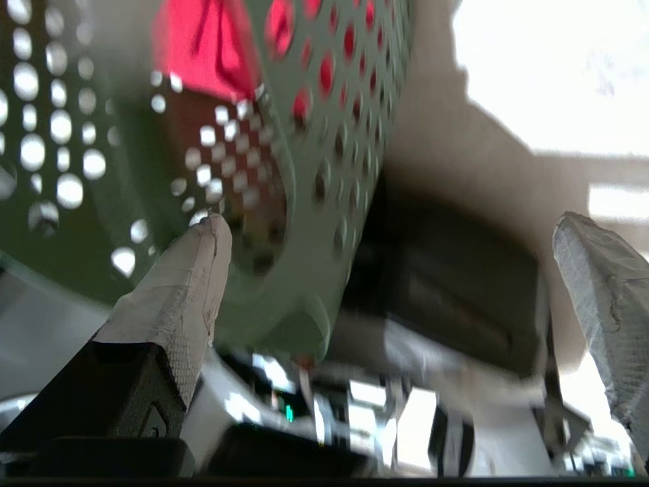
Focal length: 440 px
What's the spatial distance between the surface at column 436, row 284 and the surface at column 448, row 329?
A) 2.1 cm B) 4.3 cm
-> B)
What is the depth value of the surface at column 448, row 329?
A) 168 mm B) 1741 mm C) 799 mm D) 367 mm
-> D)
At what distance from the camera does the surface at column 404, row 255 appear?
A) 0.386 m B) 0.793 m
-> A)
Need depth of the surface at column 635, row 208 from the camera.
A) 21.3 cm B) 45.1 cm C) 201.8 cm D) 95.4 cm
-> B)
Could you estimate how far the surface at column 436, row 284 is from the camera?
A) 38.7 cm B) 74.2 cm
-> A)
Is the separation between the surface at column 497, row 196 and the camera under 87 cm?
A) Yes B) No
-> A)
